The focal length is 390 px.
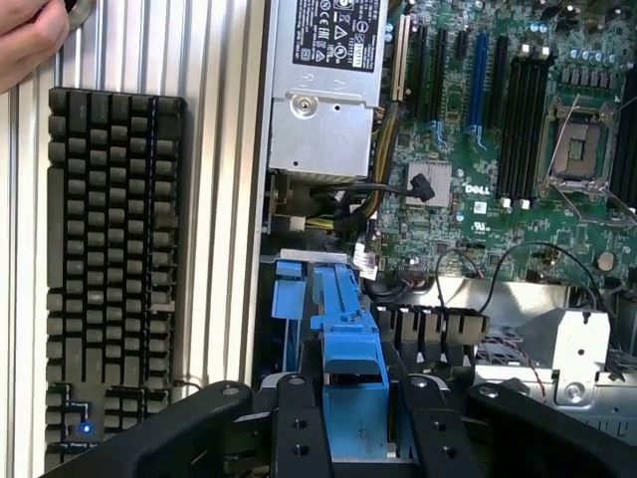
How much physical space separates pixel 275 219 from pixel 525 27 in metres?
0.334

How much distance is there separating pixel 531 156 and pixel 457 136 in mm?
82

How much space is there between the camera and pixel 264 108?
9.30 inches

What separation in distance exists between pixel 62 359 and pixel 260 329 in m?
0.238

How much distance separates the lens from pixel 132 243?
0.373m

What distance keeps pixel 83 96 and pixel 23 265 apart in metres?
0.187

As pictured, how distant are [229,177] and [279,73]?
0.183m

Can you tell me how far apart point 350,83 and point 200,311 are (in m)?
0.284

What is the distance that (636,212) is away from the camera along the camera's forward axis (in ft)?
1.306

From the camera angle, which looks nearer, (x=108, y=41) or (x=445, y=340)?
(x=445, y=340)

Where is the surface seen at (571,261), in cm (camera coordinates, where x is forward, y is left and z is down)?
(42.0, -27.5, 2.0)

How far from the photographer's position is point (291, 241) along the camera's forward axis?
32.2 centimetres

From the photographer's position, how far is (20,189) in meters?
0.395

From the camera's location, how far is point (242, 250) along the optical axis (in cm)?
41.1

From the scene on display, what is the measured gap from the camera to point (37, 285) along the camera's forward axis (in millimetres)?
404

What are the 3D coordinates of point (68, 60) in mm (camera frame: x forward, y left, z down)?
(386, 249, -182)

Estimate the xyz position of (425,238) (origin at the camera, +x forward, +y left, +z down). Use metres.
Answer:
(0.408, -0.112, -0.005)

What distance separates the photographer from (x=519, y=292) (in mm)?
432

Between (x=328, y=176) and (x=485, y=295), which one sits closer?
(x=328, y=176)

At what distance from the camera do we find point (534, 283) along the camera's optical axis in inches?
16.46

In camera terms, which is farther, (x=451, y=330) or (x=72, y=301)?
(x=72, y=301)

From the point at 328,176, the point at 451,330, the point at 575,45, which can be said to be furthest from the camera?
the point at 575,45

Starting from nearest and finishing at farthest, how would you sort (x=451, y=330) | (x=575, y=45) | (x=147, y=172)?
(x=451, y=330), (x=147, y=172), (x=575, y=45)
